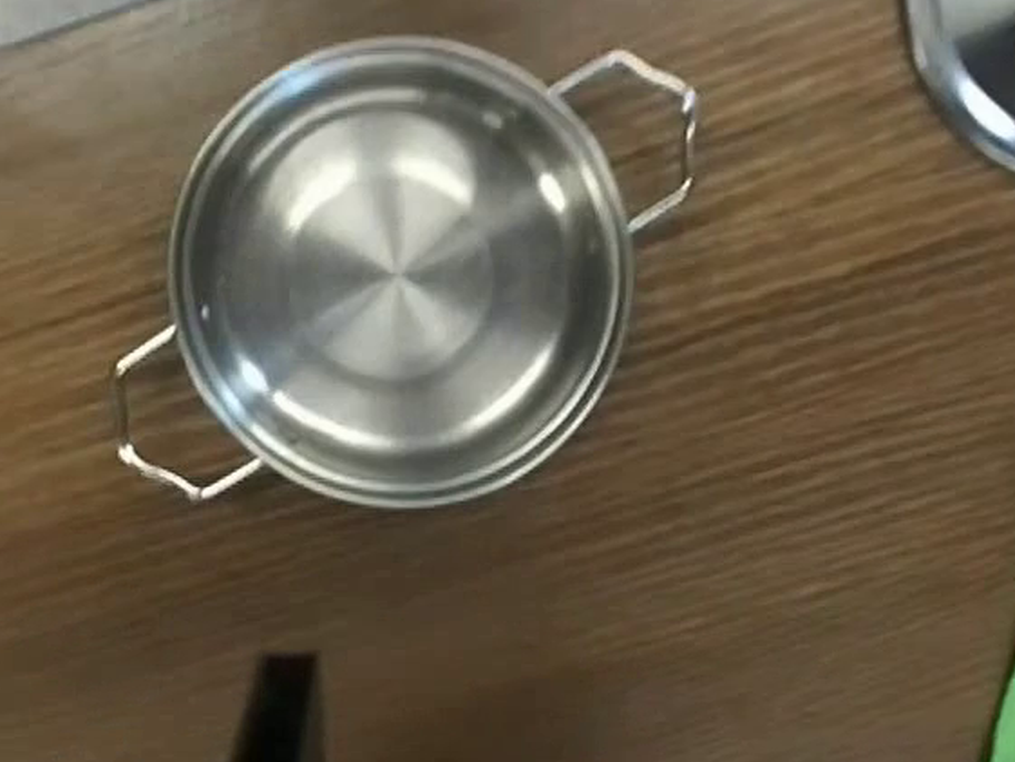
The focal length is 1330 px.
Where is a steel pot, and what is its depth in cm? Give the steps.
Pixel: (400, 274)
Edges: (386, 508), (419, 37)
Apparent size = √((419 - 386)² + (508 - 37)²) = 472 px
Physical size ≈ 9.9 cm
Depth = focal length · physical size / apparent size = 1330 · 9.9 / 472 = 27.9 cm
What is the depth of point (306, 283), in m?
0.304
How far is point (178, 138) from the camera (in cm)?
30.3
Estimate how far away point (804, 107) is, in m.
0.307
